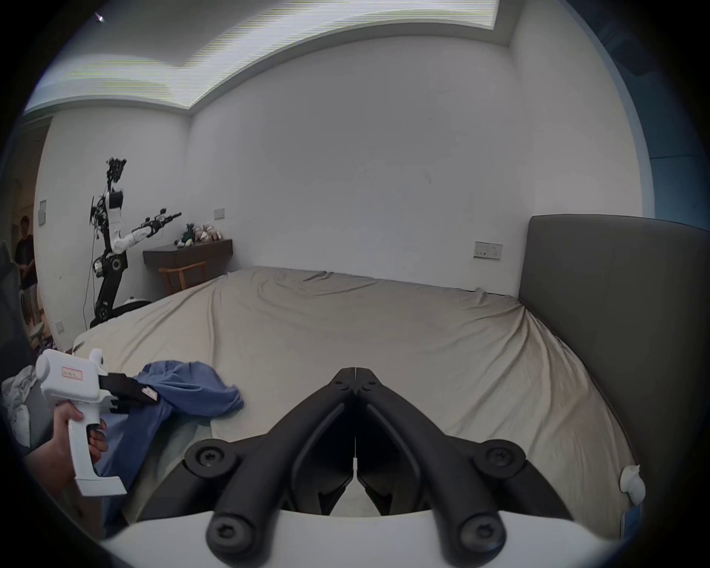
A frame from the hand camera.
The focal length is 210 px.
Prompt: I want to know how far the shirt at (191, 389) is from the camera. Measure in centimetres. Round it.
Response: Roughly 31 cm

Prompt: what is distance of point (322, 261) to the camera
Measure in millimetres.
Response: Roughly 1459 mm

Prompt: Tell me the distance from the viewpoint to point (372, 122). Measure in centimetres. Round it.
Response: Roughly 108 cm

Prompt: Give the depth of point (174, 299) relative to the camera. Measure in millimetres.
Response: Roughly 897 mm

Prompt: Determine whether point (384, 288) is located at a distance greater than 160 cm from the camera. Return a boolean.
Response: False

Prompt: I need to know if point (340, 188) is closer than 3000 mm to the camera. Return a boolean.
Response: True

